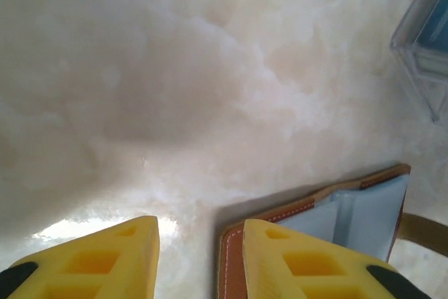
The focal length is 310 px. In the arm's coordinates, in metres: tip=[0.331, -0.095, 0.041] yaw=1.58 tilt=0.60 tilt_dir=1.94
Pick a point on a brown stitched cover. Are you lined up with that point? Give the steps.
Brown stitched cover: at (231, 284)
Spot straight below the gripper: (161, 194)
Gap right in the image ≈ 0.030 m
Gap up in the image ≈ -0.049 m
Image right, in the arm's axes = (cos(yaw), sin(yaw)) = (cos(1.58), sin(1.58)) = (-0.009, 1.000)
Image up, in the arm's axes = (-sin(yaw), cos(yaw)) = (-1.000, -0.009)
Move = gap right × image right + gap up × image up = 0.030 × (-0.009, 1.000) + (-0.049) × (-1.000, -0.009) = (0.049, 0.030) m
New position = tip + move = (0.331, -0.095) + (0.049, 0.030) = (0.380, -0.065) m
Distance to move = √(0.049² + 0.030²) = 0.057 m
Lined up (within 0.02 m)? 0.057 ≥ 0.02, so no
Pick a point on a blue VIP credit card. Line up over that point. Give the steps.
Blue VIP credit card: at (436, 37)
Spot straight below the gripper: (161, 194)
Gap right in the image ≈ 0.151 m
Gap up in the image ≈ 0.059 m
Image right, in the arm's axes = (cos(yaw), sin(yaw)) = (cos(1.58), sin(1.58)) = (-0.009, 1.000)
Image up, in the arm's axes = (-sin(yaw), cos(yaw)) = (-1.000, -0.009)
Move = gap right × image right + gap up × image up = 0.151 × (-0.009, 1.000) + 0.059 × (-1.000, -0.009) = (-0.060, 0.150) m
New position = tip + move = (0.331, -0.095) + (-0.060, 0.150) = (0.271, 0.055) m
Distance to move = √((-0.060)² + 0.150²) = 0.162 m
Lined up already (within 0.02 m)? 0.162 ≥ 0.02, so no
